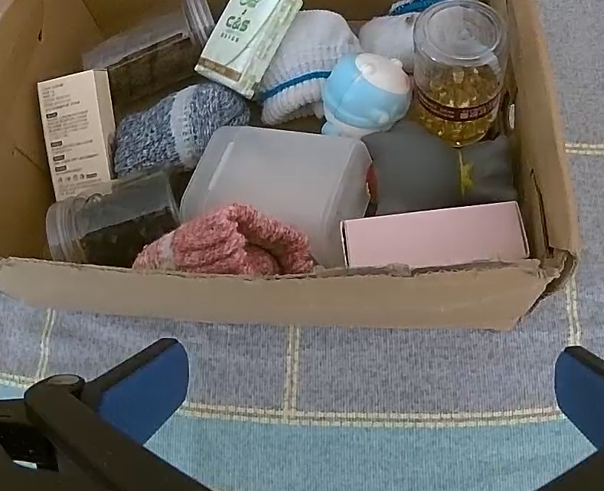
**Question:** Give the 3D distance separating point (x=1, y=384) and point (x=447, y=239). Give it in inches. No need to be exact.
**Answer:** 11 in

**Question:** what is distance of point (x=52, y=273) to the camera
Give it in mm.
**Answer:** 221 mm

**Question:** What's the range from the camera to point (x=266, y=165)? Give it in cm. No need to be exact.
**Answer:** 28 cm

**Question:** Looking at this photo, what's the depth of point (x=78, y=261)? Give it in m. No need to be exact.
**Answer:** 0.28 m

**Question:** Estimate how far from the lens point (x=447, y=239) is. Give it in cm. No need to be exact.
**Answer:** 24 cm

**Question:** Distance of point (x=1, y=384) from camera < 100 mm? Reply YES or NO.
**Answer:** NO

